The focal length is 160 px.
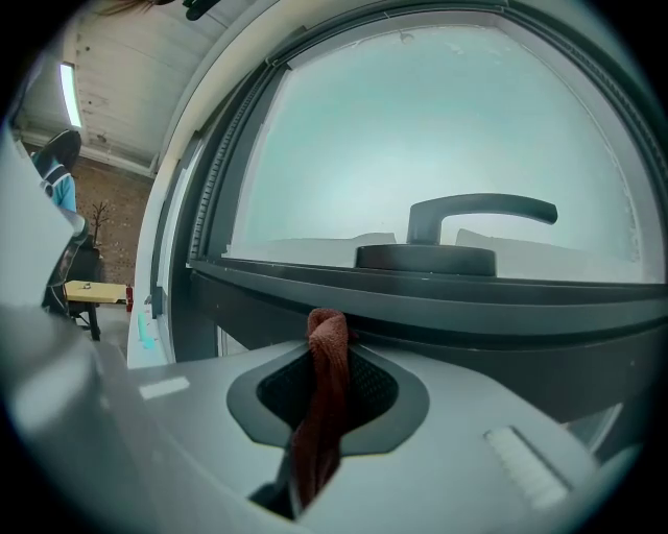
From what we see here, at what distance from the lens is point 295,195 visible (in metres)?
0.242

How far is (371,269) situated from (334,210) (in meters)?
0.111

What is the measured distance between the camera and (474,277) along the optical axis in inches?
3.41

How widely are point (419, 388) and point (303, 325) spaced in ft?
0.319

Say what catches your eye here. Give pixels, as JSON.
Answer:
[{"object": "dark red cloth", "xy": [321, 408]}]

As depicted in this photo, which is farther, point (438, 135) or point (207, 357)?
point (207, 357)

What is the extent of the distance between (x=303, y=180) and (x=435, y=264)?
22.7 cm

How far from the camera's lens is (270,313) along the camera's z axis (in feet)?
0.465

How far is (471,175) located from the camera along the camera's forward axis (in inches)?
4.92

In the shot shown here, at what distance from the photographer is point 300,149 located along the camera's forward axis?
25.6 cm

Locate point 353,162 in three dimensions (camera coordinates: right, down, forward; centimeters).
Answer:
(2.6, -13.8, 19.7)

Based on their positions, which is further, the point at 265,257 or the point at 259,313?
the point at 265,257

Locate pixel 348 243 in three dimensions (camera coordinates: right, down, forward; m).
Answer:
(0.016, -0.021, 0.183)

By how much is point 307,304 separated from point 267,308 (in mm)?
63

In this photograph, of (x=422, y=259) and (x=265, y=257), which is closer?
(x=422, y=259)

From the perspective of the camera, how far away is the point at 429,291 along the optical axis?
0.289ft

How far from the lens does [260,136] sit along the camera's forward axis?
35.0cm

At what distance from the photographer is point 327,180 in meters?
0.214
